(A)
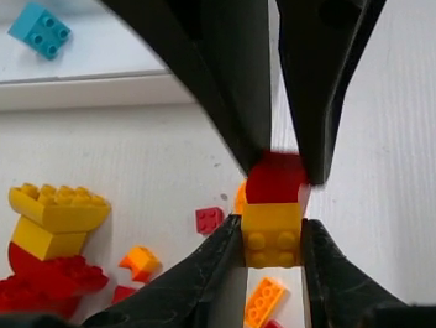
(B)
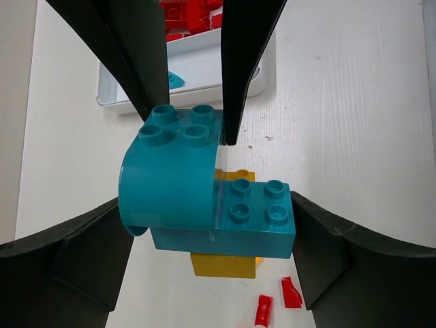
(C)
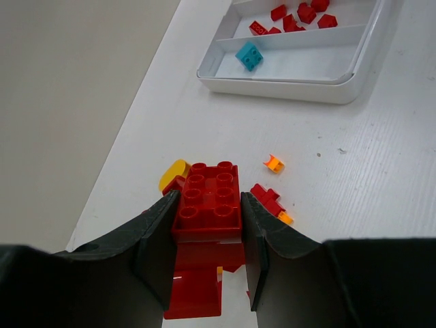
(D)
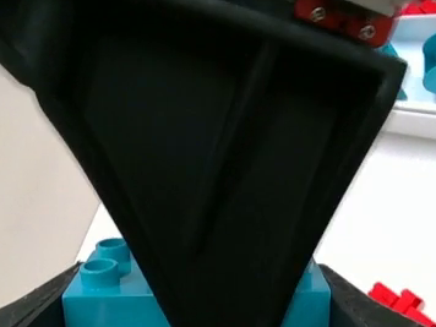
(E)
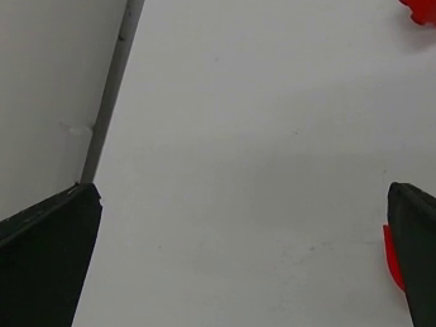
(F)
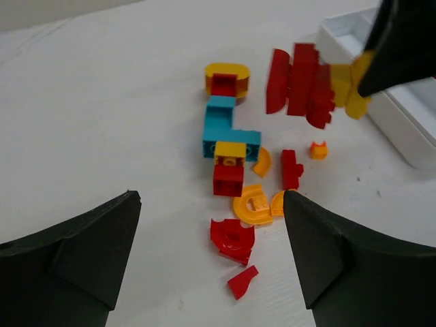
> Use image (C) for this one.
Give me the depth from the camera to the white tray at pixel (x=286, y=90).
roughly 36.7 centimeters
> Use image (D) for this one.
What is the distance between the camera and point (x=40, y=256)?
roughly 59.8 centimeters
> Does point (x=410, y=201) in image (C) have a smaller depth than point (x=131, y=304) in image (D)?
no
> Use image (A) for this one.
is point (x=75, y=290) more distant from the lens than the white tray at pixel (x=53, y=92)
no
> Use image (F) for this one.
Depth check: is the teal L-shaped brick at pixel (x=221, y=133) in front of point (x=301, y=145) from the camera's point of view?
yes
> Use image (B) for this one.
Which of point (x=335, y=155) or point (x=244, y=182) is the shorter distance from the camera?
point (x=244, y=182)
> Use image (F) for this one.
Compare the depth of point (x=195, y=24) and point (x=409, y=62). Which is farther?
point (x=195, y=24)
